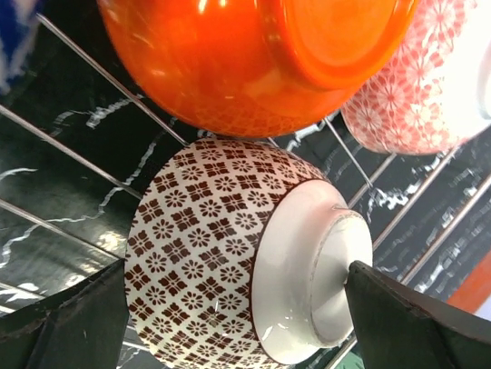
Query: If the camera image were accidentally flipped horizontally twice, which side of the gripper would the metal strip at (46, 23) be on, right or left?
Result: Left
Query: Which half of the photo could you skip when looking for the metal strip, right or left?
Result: Right
